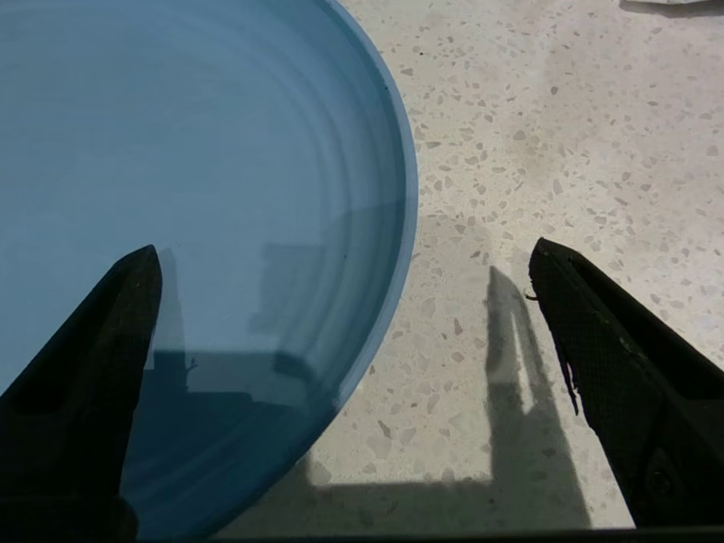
Query: Estimate how far from the lens the pale blue plate located at (61,151) is.
[A] 23.1 centimeters
[B] 14.6 centimeters
Result: B
Query: What's the distance to pixel (145,86) from the camera position?
[A] 15.7 centimeters
[B] 24.6 centimeters
Result: A
Query: Please give distance of the pale blue plate located at (61,151) from pixel (145,86).
[A] 2.3 centimeters
[B] 3.5 centimeters
Result: B
